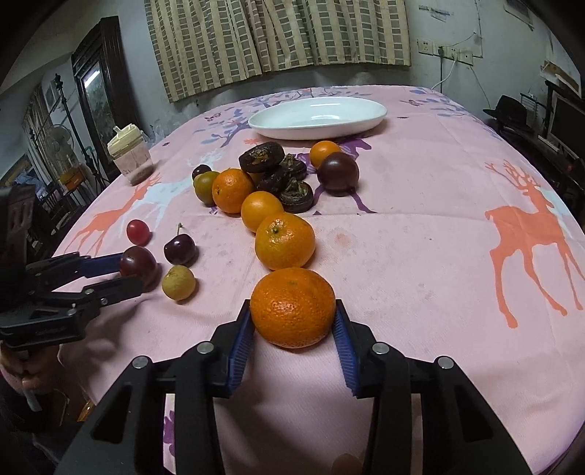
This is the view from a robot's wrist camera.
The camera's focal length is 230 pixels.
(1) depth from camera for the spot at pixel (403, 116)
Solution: That's 14.2 in.
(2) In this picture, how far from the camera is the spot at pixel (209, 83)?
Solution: The spot at pixel (209, 83) sits about 39.8 in away.
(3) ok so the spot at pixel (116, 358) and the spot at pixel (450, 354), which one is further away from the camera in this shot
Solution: It's the spot at pixel (116, 358).
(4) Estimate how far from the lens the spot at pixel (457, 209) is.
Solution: Roughly 6.6 in from the viewpoint.
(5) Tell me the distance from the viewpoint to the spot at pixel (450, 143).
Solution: Close to 10.2 in.
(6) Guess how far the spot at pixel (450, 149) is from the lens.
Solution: Close to 9.7 in.
